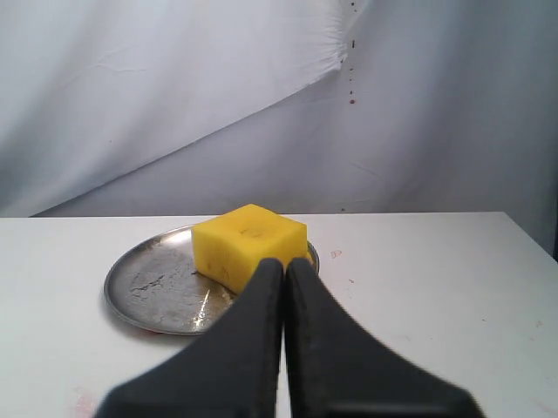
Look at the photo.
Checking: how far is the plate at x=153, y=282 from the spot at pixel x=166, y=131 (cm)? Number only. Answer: 43.8
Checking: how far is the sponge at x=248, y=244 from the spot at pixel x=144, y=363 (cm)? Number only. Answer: 16.2
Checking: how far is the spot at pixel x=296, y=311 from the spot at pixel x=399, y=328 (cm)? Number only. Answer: 39.5
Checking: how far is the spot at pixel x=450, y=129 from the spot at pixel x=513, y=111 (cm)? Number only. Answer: 12.7
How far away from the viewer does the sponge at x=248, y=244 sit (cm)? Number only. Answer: 49.5
